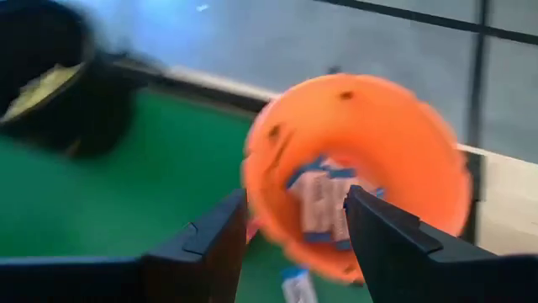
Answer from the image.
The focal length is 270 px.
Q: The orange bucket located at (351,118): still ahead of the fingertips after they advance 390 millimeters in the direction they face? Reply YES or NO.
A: NO.
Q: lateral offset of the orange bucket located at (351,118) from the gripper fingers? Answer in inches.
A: Right by 2.9 inches.
